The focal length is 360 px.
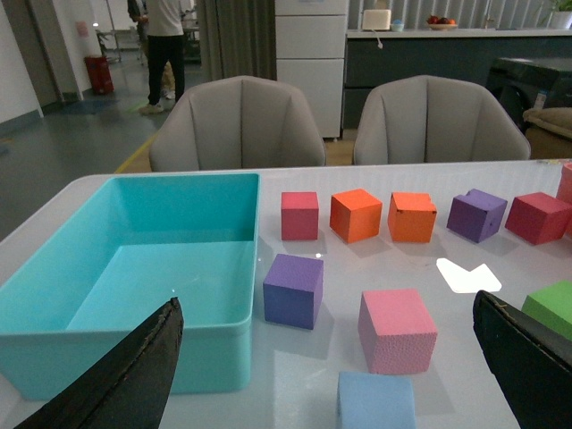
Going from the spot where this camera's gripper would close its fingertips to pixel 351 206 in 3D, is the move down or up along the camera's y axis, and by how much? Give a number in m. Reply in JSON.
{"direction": "up", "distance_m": 0.041}

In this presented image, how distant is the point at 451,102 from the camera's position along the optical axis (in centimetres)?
101.6

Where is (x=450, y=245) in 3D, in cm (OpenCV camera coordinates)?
(26.1, 4.1, 56.4)

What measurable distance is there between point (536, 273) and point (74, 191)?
2.771 ft

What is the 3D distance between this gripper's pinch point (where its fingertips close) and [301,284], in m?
0.293

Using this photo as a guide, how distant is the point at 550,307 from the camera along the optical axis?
1.174 feet

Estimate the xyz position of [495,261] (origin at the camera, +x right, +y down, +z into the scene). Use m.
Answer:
(0.313, 0.062, 0.529)

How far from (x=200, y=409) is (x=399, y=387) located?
18.6 cm

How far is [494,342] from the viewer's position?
0.091 metres

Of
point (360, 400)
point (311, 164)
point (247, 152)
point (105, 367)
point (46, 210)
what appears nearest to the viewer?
point (105, 367)

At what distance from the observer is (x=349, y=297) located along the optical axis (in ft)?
1.531

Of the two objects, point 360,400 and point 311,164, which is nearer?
point 360,400

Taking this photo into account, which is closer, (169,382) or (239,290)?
(169,382)

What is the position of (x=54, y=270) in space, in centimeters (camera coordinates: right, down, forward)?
(-26.5, 5.8, 40.5)

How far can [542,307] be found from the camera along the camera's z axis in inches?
14.21

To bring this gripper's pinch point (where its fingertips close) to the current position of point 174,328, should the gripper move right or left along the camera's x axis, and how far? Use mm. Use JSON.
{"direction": "left", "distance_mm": 38}

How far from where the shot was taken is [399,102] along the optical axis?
3.300 feet

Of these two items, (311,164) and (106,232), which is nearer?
(106,232)

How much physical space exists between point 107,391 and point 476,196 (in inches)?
24.30

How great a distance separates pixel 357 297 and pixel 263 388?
175 mm

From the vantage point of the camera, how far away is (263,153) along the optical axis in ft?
3.351

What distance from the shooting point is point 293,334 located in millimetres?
413

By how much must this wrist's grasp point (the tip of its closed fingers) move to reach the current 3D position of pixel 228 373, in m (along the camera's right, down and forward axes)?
(-0.062, 0.120, 0.226)

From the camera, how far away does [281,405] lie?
0.339 m

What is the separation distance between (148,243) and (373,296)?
1.234 ft

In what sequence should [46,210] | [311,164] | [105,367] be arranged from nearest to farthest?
[105,367] < [46,210] < [311,164]

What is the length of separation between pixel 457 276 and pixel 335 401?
26.8 cm
